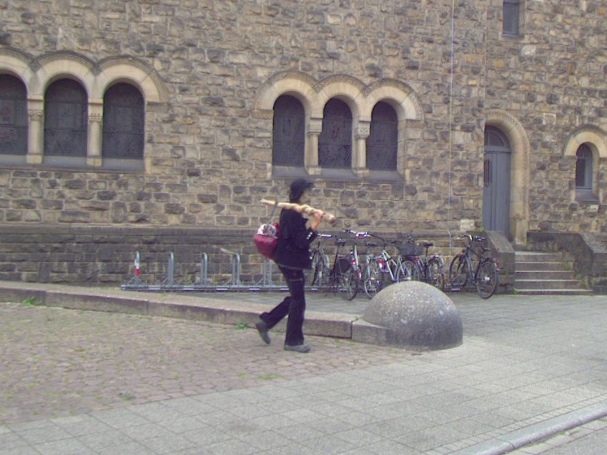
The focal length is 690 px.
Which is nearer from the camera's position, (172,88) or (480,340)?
(480,340)

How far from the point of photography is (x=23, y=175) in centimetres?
1217

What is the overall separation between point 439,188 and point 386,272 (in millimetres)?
2388

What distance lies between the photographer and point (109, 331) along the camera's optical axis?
314 inches

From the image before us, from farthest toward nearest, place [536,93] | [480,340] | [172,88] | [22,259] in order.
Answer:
[536,93] > [172,88] > [22,259] > [480,340]

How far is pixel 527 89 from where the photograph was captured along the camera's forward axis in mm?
16378

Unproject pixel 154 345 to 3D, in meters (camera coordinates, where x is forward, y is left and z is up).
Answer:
(7.50, 1.61, -1.23)

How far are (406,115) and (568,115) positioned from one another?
4838 mm

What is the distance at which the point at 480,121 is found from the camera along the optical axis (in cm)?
1485

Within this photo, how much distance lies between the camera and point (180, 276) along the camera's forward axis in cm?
1290

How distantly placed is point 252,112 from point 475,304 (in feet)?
17.8

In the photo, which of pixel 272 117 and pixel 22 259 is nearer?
pixel 22 259

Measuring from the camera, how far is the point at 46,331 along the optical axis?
7606 millimetres

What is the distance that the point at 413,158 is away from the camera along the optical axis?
14416 millimetres

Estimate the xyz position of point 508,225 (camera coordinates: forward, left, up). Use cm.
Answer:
(1659, -487, 4)

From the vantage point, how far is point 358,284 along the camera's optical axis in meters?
11.9

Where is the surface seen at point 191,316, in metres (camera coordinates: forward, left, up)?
(9.08, 1.47, -1.13)

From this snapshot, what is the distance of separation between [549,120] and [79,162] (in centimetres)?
1077

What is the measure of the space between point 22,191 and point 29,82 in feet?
6.12

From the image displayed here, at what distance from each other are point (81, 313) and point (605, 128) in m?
13.5

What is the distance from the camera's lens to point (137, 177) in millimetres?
12780

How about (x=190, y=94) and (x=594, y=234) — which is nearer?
(x=190, y=94)

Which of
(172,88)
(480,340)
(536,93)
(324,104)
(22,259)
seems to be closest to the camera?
(480,340)
